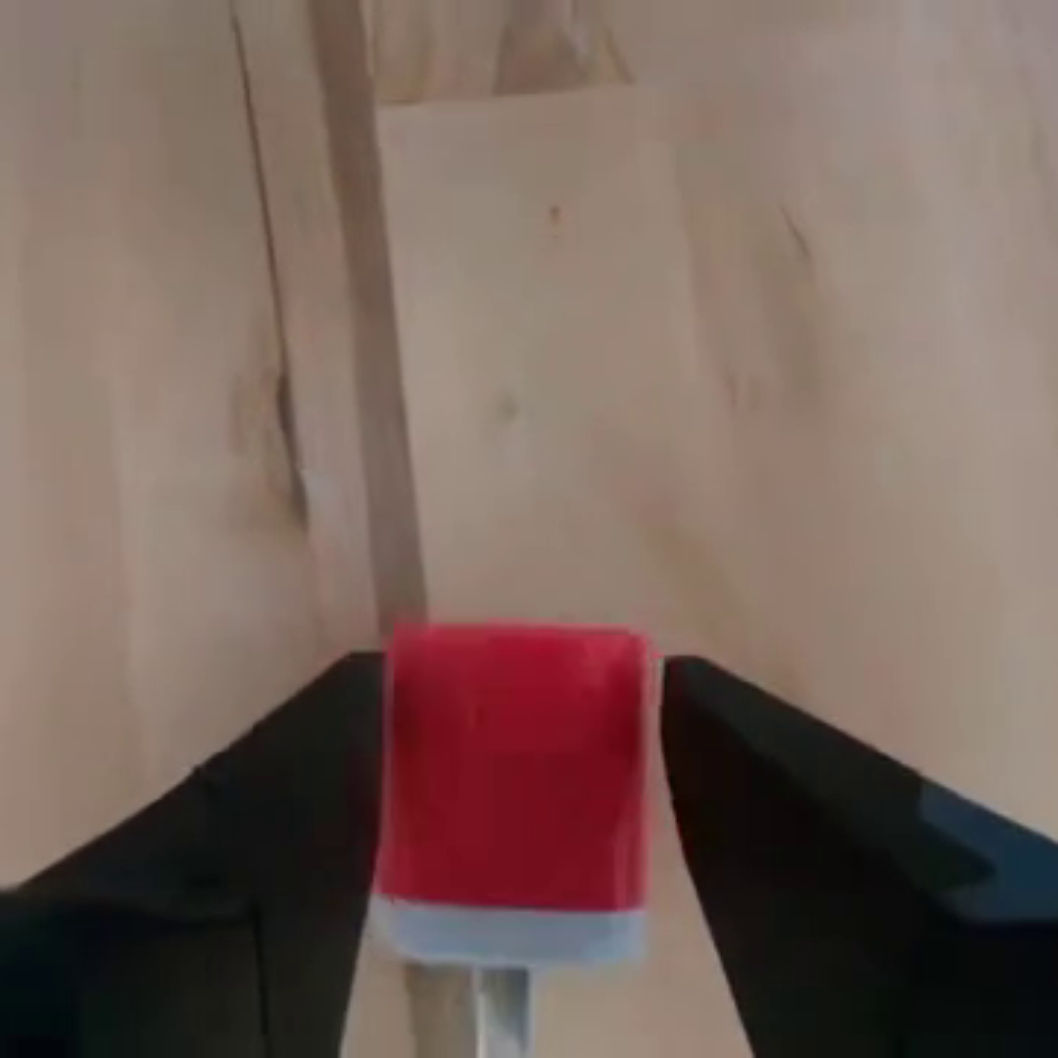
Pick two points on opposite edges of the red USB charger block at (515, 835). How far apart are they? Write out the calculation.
Physical size ≈ 3.8 cm
Edges: (510, 966), (525, 623)
Size in pixels = sqrt((525 - 510)^2 + (966 - 623)^2) = 343 px
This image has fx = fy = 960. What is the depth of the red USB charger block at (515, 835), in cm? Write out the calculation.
Distance from the camera = focal length * physical size / size in pixels = 960 * 3.8 / 343 = 10.6 cm
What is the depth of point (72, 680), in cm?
13.9
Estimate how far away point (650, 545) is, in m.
0.14
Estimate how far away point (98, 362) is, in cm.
14.3
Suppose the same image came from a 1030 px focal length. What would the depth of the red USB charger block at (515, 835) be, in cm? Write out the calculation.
Distance from the camera = focal length * physical size / size in pixels = 1030 * 3.8 / 343 = 11.4 cm
